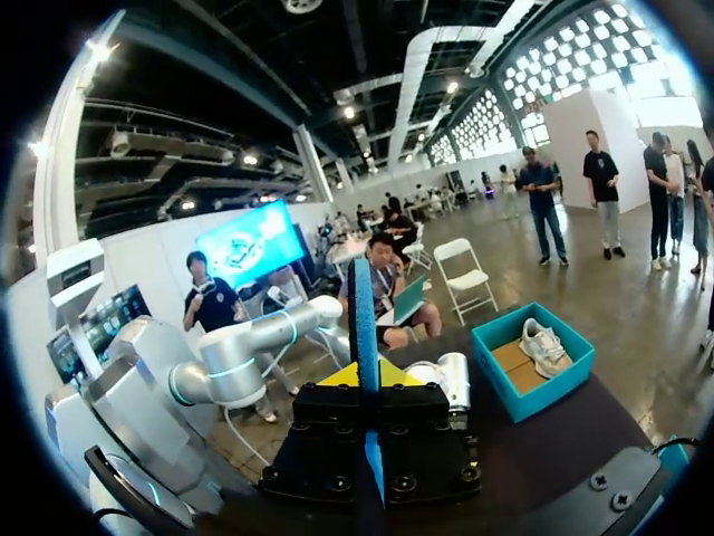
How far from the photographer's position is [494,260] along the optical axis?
11.410 feet

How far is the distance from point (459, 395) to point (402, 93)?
645.7 cm

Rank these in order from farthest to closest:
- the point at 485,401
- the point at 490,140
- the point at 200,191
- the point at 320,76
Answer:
the point at 490,140 > the point at 200,191 > the point at 320,76 > the point at 485,401

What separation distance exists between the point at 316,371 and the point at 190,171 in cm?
478.6

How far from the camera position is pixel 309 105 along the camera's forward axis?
4552 millimetres

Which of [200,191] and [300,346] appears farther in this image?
[200,191]

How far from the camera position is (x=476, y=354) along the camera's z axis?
2.604 ft

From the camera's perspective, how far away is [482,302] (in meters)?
2.531

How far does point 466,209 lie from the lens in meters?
6.792

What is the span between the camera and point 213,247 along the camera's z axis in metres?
2.004

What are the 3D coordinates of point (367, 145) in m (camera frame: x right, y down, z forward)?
(-0.158, -4.042, 6.605)

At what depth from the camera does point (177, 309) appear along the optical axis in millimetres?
2246

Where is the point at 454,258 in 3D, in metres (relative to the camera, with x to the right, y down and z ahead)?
(1.512, -0.295, 4.149)

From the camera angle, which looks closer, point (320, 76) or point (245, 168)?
point (320, 76)

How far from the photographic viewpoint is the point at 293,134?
16.766ft

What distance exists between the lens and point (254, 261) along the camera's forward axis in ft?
7.136

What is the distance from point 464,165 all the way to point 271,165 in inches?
233.99

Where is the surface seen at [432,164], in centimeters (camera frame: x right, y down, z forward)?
(201.6, -370.6, 715.6)

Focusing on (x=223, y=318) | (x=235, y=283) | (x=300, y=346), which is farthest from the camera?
(x=300, y=346)

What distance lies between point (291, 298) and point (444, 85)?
668.2cm

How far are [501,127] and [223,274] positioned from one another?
811.9 centimetres

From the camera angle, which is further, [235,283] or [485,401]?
[235,283]

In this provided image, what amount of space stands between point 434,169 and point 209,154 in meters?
6.436
